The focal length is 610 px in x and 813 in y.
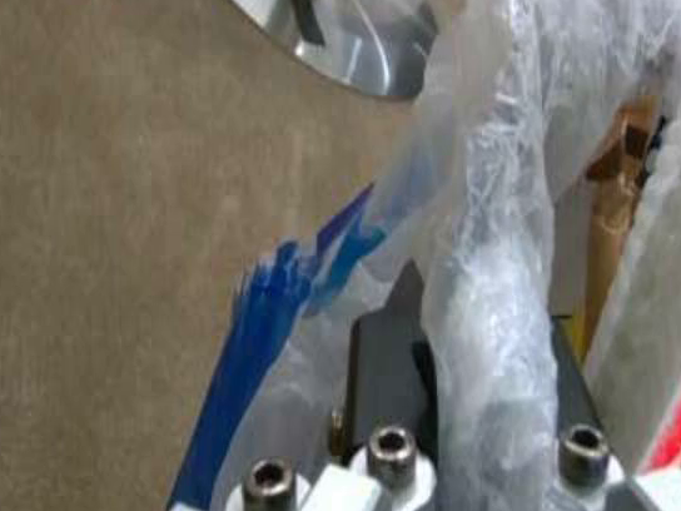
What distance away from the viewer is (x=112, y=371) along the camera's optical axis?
559mm

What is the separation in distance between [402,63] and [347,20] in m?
0.119

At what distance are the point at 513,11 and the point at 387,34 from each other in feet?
3.460

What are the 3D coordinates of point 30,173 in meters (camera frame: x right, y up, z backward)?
(-0.298, 0.059, -0.617)

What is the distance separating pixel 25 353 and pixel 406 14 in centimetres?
91.1

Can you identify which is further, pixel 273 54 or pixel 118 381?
pixel 273 54

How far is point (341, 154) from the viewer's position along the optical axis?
2.967 ft

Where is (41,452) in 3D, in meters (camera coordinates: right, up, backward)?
(-0.236, -0.118, -0.495)

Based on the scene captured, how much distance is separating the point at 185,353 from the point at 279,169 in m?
0.269

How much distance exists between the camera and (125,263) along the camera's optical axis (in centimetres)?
62.3

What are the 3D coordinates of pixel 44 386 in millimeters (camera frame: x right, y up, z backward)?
(-245, -82, -522)

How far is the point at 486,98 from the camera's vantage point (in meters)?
0.125

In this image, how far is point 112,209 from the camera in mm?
644

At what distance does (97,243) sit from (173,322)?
92 mm

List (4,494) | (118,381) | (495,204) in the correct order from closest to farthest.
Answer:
(495,204)
(4,494)
(118,381)

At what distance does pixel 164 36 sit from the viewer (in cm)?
82.5

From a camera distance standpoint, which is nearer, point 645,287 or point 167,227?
point 645,287

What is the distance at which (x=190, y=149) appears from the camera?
0.747 m

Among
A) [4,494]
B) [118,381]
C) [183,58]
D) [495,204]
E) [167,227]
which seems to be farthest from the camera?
[183,58]

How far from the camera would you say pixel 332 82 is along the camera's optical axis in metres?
0.984

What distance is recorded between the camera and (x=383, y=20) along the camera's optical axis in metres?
1.161

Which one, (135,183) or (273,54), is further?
(273,54)

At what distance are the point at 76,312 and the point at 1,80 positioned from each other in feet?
0.714
